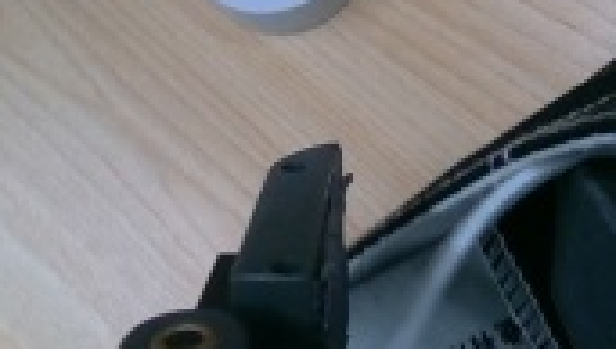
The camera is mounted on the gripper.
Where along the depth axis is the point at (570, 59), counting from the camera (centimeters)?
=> That's 17.3 centimeters.
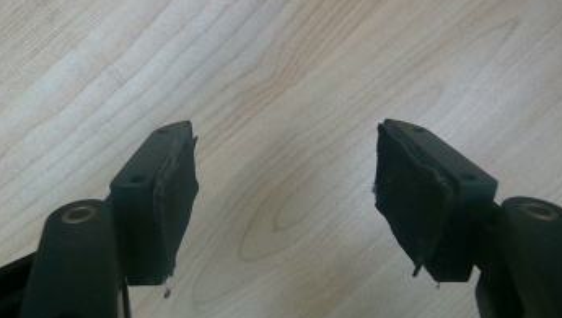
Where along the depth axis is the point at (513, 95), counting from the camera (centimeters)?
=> That's 17.7 centimeters.
